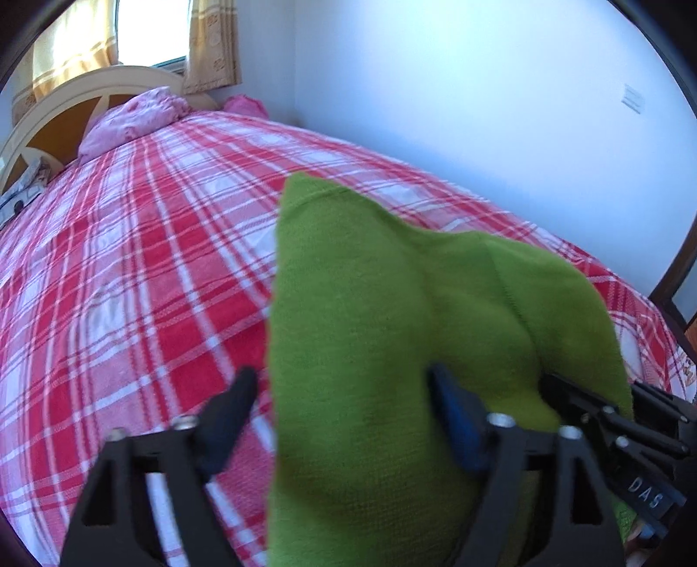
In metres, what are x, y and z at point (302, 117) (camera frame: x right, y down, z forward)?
(-0.289, -1.339, 1.644)

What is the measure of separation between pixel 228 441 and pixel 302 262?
7.9 cm

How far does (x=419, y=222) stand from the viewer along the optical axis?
0.254m

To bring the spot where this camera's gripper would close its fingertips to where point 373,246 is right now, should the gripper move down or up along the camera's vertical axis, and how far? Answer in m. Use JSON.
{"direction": "up", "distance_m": 0.059}

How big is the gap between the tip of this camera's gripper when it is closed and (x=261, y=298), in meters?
0.078

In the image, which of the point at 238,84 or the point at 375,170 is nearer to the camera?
the point at 375,170

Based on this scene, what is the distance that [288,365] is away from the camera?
0.310ft

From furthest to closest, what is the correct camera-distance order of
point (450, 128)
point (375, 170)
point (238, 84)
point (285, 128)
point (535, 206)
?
1. point (238, 84)
2. point (450, 128)
3. point (535, 206)
4. point (285, 128)
5. point (375, 170)

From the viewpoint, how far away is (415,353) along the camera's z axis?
0.331ft

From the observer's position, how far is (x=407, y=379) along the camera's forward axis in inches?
3.60

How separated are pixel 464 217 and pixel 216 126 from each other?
29.70 inches

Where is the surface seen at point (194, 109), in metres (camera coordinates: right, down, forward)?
(-0.867, -1.114, 1.105)

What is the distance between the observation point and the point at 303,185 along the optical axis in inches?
6.22

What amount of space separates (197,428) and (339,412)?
1.77 inches

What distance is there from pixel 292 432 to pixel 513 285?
0.142 m

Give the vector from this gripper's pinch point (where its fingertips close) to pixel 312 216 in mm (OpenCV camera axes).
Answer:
(-15, -77, 5)

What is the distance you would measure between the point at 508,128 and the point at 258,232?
1120mm

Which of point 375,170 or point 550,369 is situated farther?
point 375,170

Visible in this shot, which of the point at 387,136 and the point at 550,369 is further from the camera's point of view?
the point at 387,136

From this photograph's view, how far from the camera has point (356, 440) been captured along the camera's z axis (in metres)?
0.075

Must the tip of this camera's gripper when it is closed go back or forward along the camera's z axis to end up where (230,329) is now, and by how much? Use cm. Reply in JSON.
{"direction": "forward", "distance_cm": 2.7}

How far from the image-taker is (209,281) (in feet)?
0.617

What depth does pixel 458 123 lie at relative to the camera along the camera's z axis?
3.019 ft

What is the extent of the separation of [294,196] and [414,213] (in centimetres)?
16.0

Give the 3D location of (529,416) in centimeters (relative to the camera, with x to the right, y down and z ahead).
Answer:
(9.3, 5.8, 9.8)

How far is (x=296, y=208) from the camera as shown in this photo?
0.146 metres

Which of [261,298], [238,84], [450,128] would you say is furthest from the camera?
[238,84]
